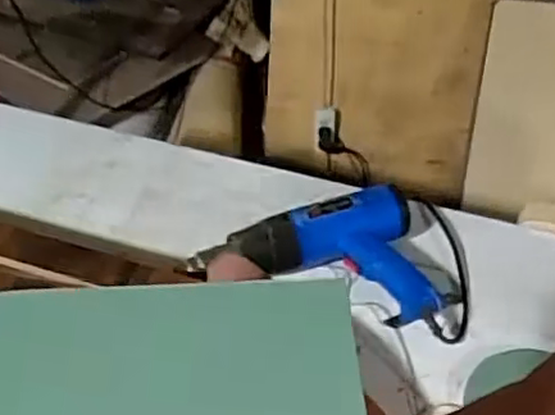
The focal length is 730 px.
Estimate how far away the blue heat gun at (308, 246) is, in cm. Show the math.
Edges: (225, 239), (468, 303)
Physical size ≈ 29.7 cm
Size in the image = √((468 − 225)² + (303 − 239)²) = 251 px
Distance from the camera = focal length × physical size ÷ size in the image = 730 × 29.7 ÷ 251 = 86.4 cm
